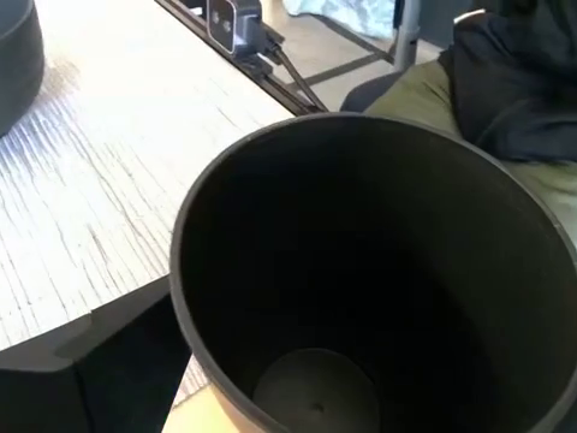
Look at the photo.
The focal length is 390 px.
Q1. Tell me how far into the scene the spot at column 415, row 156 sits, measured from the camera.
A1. 10.1 cm.

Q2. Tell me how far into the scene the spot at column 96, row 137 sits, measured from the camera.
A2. 29.3 cm.

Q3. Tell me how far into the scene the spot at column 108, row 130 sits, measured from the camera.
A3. 29.9 cm.

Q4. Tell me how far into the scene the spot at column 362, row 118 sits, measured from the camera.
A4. 9.8 cm.

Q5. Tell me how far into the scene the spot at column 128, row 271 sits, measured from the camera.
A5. 22.2 cm.

